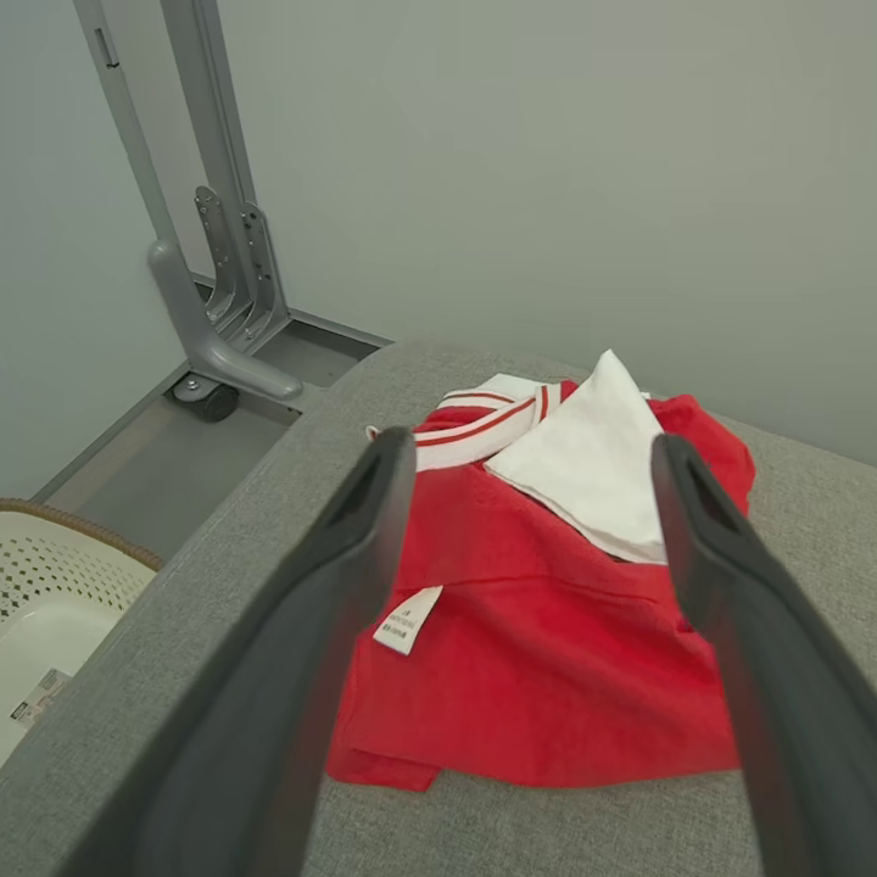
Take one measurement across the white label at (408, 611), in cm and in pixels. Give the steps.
Real size ≈ 2.7 cm
Edge pixels: (390, 647), (419, 591)
Size in the image = sqrt((419 - 390)^2 + (647 - 591)^2) = 63 px
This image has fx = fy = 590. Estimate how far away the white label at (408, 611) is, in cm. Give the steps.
Depth = focal length * real size / size in the image = 590 * 2.7 / 63 = 25.3 cm
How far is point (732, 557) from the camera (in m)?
0.082
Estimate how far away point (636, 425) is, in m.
0.305
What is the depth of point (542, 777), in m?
0.229
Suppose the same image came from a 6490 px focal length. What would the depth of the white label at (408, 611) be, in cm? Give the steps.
Depth = focal length * real size / size in the image = 6490 * 2.7 / 63 = 278.1 cm
